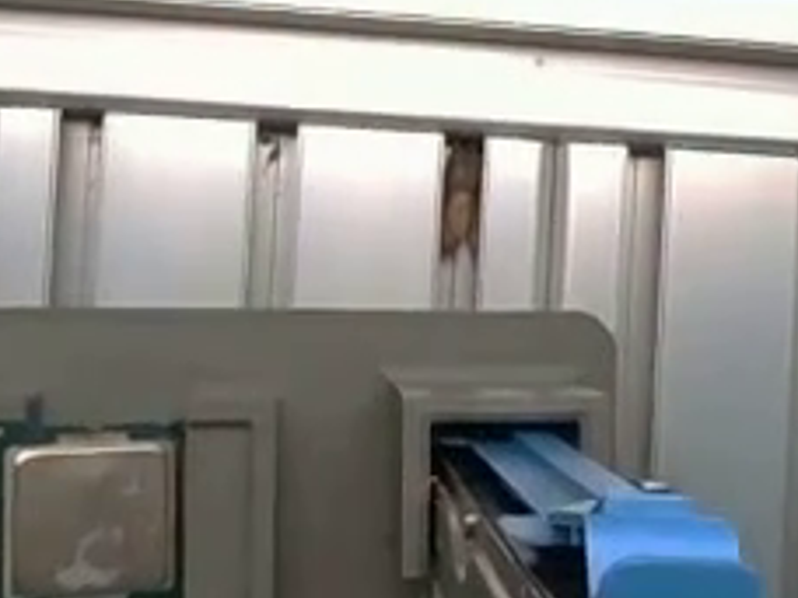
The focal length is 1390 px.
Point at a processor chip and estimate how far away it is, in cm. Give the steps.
Location: (92, 519)
Endpoints: (1, 524), (176, 524)
Size in the image = 176 - 1 = 175 px
Actual size ~ 3.3 cm
Distance from the camera = focal length * actual size / size in the image = 1390 * 3.3 / 175 = 26.2 cm
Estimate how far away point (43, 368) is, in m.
0.276
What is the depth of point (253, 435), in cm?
27.5
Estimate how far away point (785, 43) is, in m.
0.313
